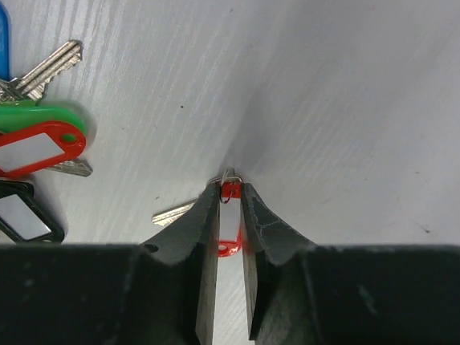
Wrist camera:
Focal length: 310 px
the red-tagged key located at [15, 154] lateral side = left
